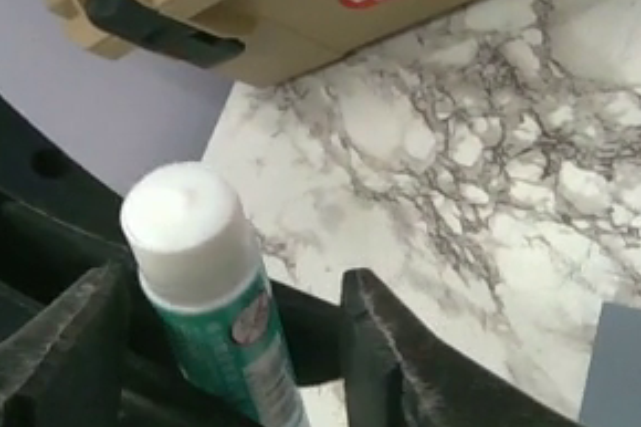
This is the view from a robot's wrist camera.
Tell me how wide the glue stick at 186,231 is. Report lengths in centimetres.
1.8 centimetres.
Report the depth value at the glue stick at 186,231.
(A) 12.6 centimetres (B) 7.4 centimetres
A
